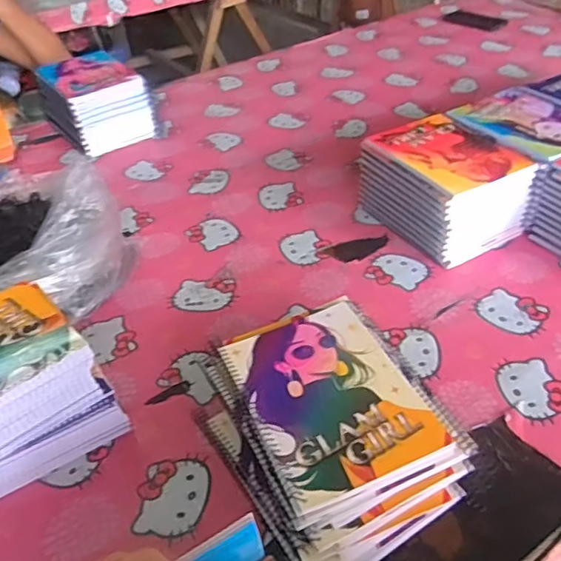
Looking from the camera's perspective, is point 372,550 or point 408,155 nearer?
point 372,550

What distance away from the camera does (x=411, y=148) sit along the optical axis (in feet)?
2.795

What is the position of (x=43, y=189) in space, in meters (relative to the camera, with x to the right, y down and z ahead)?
(-0.332, -0.128, 0.814)

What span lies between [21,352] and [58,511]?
0.163 meters

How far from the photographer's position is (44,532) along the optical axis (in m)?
0.559

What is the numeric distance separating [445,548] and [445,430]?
111 mm

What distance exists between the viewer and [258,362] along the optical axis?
581mm

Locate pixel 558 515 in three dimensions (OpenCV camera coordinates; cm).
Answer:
(26.2, 22.1, 54.8)

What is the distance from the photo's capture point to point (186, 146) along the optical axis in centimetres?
117.1

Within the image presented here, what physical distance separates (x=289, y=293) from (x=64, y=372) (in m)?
0.338

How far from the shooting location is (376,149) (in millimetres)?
854

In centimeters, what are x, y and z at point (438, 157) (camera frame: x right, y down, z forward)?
(22.6, -17.6, 83.2)

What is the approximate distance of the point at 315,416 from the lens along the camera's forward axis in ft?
1.726

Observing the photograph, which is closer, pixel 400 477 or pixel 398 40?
pixel 400 477

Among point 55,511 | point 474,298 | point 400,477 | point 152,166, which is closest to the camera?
point 400,477

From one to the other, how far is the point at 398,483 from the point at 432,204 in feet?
1.343

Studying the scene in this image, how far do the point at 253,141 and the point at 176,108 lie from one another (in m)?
0.251

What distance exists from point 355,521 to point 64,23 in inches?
86.45

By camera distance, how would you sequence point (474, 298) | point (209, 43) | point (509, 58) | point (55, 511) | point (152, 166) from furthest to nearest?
1. point (209, 43)
2. point (509, 58)
3. point (152, 166)
4. point (474, 298)
5. point (55, 511)

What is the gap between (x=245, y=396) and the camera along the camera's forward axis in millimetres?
551

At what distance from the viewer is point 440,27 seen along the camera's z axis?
1.662 metres

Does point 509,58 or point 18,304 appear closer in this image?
point 18,304

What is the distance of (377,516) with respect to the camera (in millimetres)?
510
